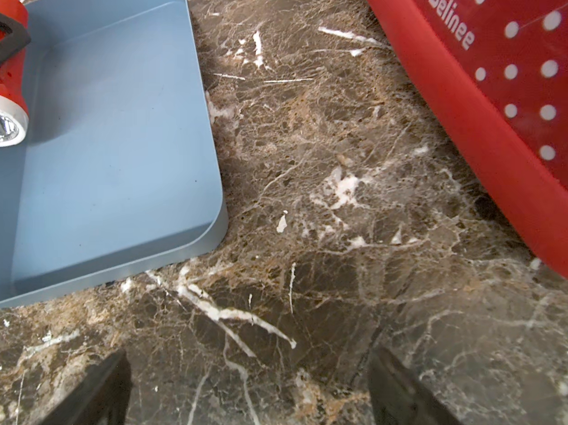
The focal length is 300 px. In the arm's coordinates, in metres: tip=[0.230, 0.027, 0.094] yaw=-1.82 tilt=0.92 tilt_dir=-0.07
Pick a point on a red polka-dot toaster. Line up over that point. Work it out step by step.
Red polka-dot toaster: at (531, 19)
Where the gripper would land: (283, 358)
Gap right in the image ≈ 0.118 m
Gap up in the image ≈ 0.123 m
Image right, in the arm's axes = (cos(yaw), sin(yaw)) = (cos(-1.82), sin(-1.82)) = (-0.247, -0.969)
Image up, in the arm's axes = (-sin(yaw), cos(yaw)) = (0.969, -0.247)
Move = gap right * image right + gap up * image up = 0.118 * (-0.247, -0.969) + 0.123 * (0.969, -0.247) = (0.090, -0.145) m
Target = tip + move = (0.230, 0.027) + (0.090, -0.145) = (0.320, -0.118) m
Length of the move = sqrt(0.090^2 + (-0.145)^2) = 0.171 m
Lined up before the move (within 0.02 m)? 0.171 >= 0.02, so no
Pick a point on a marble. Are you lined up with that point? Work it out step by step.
Marble: at (372, 251)
Where the gripper would land: (283, 358)
Gap right in the image ≈ 0.056 m
Gap up in the image ≈ 0.056 m
Image right, in the arm's axes = (cos(yaw), sin(yaw)) = (cos(-1.82), sin(-1.82)) = (-0.247, -0.969)
Image up, in the arm's axes = (-sin(yaw), cos(yaw)) = (0.969, -0.247)
Move = gap right * image right + gap up * image up = 0.056 * (-0.247, -0.969) + 0.056 * (0.969, -0.247) = (0.040, -0.068) m
Target = tip + move = (0.230, 0.027) + (0.040, -0.068) = (0.270, -0.041) m
Length of the move = sqrt(0.040^2 + (-0.068)^2) = 0.079 m
Lined up (within 0.02 m)? 0.079 >= 0.02, so no
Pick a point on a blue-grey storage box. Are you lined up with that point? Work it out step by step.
Blue-grey storage box: at (93, 204)
Where the gripper would land: (283, 358)
Gap right in the image ≈ -0.144 m
Gap up in the image ≈ 0.097 m
Image right, in the arm's axes = (cos(yaw), sin(yaw)) = (cos(-1.82), sin(-1.82)) = (-0.247, -0.969)
Image up, in the arm's axes = (-sin(yaw), cos(yaw)) = (0.969, -0.247)
Move = gap right * image right + gap up * image up = -0.144 * (-0.247, -0.969) + 0.097 * (0.969, -0.247) = (0.130, 0.116) m
Target = tip + move = (0.230, 0.027) + (0.130, 0.116) = (0.360, 0.143) m
Length of the move = sqrt(0.130^2 + 0.116^2) = 0.174 m
Lined up (within 0.02 m)? 0.174 >= 0.02, so no
